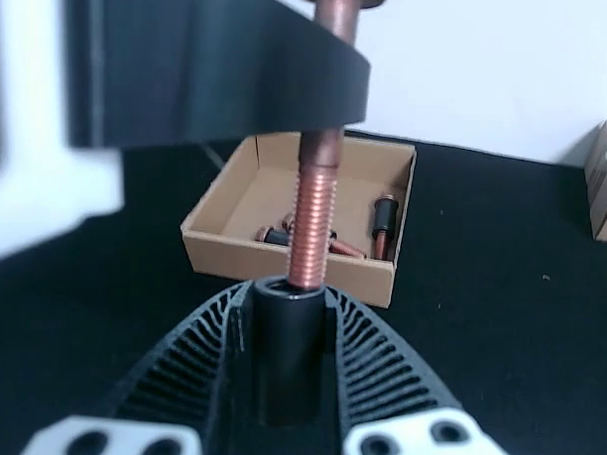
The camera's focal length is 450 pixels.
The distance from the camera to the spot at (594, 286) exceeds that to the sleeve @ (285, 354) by 0.207 m.
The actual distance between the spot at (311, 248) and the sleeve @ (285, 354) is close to 0.028 m.
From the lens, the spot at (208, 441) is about 0.079 m away.
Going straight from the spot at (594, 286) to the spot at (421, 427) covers 0.314 m.
